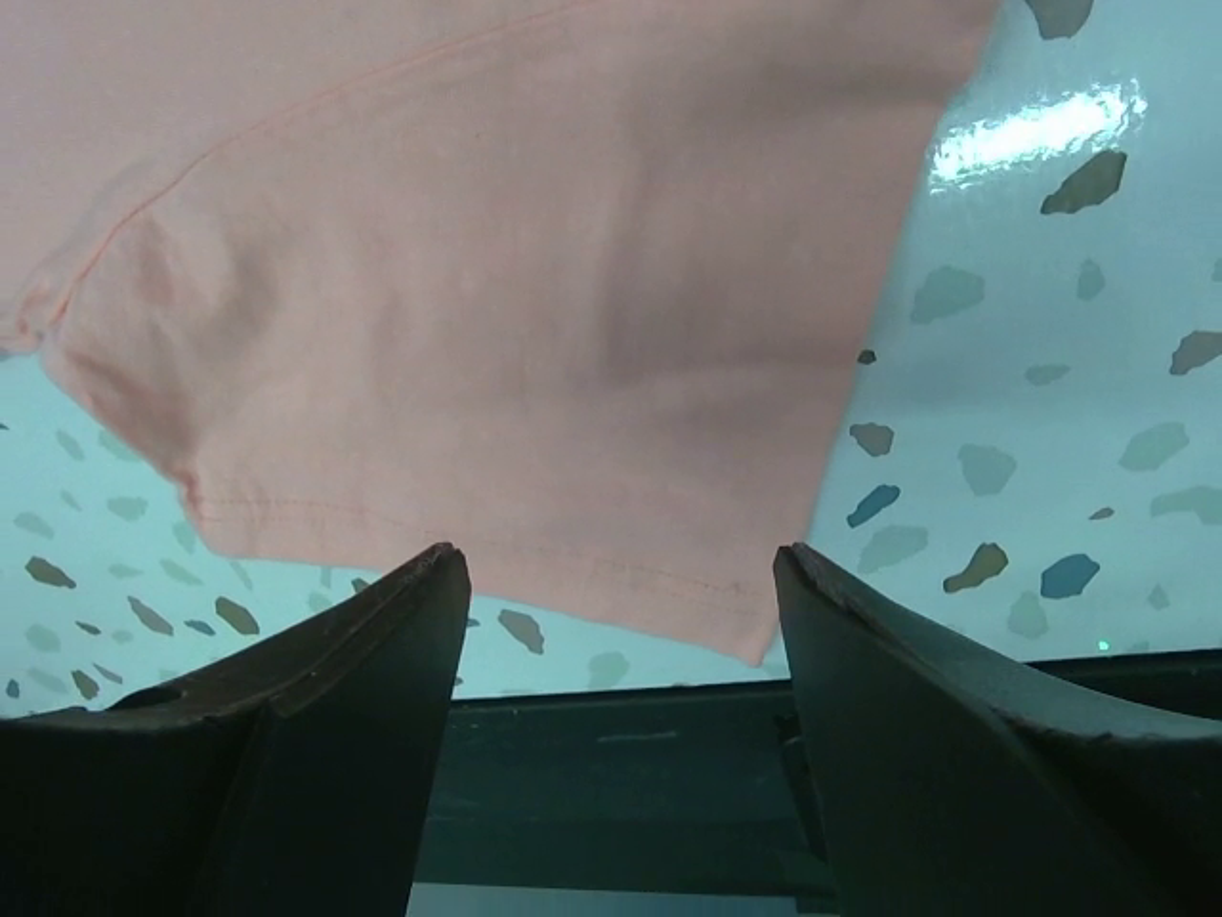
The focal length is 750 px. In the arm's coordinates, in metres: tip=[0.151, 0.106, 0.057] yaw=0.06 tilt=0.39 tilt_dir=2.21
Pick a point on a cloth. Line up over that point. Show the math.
Cloth: pixel (524, 297)
Where the gripper would land: (665, 438)
Offset right in the image ≈ -0.035 m
Offset up in the image ≈ 0.035 m
Image right, in the arm's axes = (cos(yaw), sin(yaw)) = (cos(0.06), sin(0.06)) = (0.998, 0.060)
Image up, in the arm's axes = (-sin(yaw), cos(yaw)) = (-0.060, 0.998)
Move = offset right × image right + offset up × image up = -0.035 × (0.998, 0.060) + 0.035 × (-0.060, 0.998) = (-0.037, 0.033) m
Target = tip + move = (0.151, 0.106) + (-0.037, 0.033) = (0.114, 0.139) m
Length of the move = √((-0.037)² + 0.033²) = 0.050 m
Lined up to begin with (within 0.02 m)? 0.050 ≥ 0.02, so no
